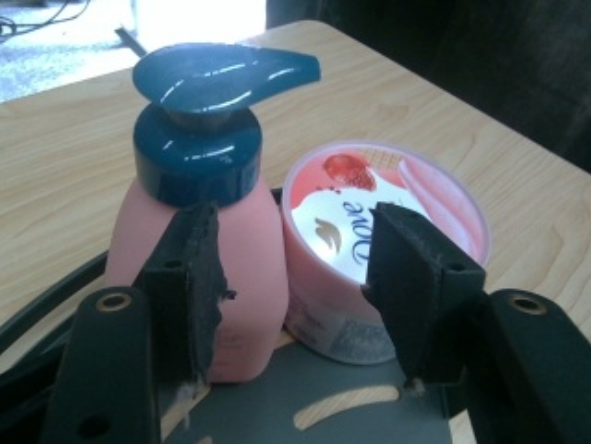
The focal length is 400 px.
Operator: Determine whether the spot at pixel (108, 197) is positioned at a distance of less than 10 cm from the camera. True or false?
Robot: False.
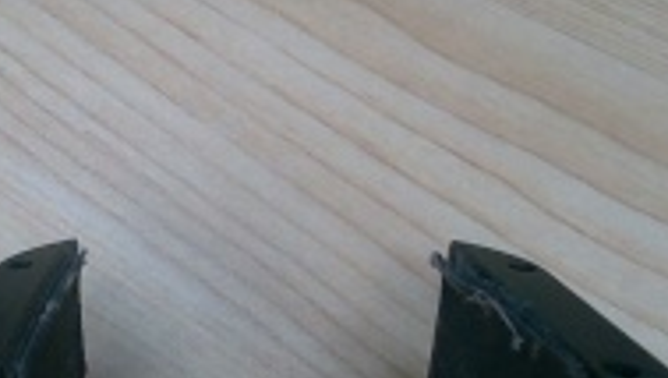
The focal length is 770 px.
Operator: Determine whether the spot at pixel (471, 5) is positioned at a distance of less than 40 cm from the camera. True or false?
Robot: True.
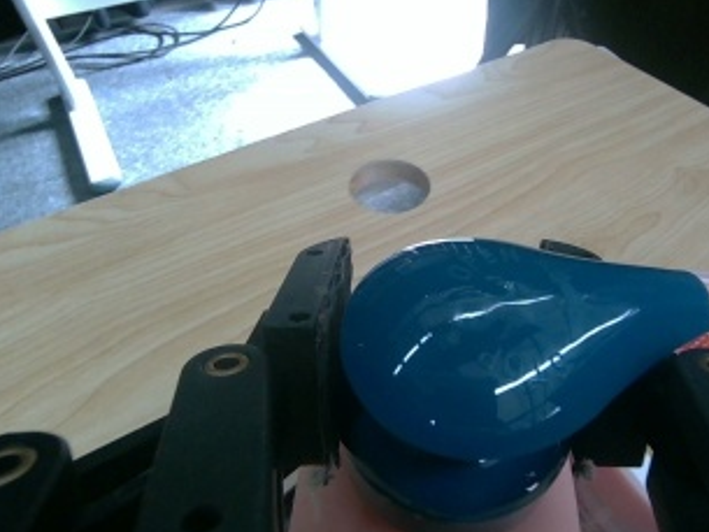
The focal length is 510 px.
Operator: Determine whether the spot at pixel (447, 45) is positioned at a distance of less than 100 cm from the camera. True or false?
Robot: False.
